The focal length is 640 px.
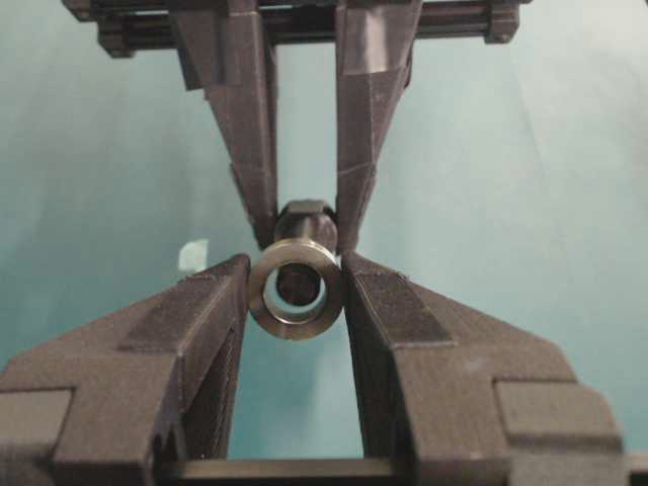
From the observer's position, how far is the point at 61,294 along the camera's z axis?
261 mm

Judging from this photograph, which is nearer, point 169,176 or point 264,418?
point 264,418

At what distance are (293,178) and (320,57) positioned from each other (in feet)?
0.298

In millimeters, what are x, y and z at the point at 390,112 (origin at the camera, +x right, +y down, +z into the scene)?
(24, -38, 194)

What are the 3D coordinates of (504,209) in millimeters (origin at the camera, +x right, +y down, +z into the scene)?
(96, -15, 321)

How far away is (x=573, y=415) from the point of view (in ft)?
0.233

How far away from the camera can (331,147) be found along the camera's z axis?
1.071 feet

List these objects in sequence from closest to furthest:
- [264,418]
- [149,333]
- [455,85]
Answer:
[149,333] < [264,418] < [455,85]

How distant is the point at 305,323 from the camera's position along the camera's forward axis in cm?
16.4

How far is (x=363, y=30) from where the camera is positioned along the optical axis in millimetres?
183

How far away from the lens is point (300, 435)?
246mm

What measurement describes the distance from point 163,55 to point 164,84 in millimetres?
23

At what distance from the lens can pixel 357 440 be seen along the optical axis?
0.809 feet

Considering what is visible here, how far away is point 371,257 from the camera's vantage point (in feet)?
0.962

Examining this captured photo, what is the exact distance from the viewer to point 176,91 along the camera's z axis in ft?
1.092

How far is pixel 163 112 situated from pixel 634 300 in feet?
0.804

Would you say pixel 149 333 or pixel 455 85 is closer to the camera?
pixel 149 333

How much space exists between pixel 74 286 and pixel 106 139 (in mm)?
81

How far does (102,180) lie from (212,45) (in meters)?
0.130

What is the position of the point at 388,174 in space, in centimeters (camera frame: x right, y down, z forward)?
(3.8, -3.2, 32.2)

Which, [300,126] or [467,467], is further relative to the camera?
[300,126]

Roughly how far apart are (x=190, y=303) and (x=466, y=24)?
15.8 cm

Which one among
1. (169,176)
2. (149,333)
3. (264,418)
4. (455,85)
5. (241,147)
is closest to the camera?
(149,333)
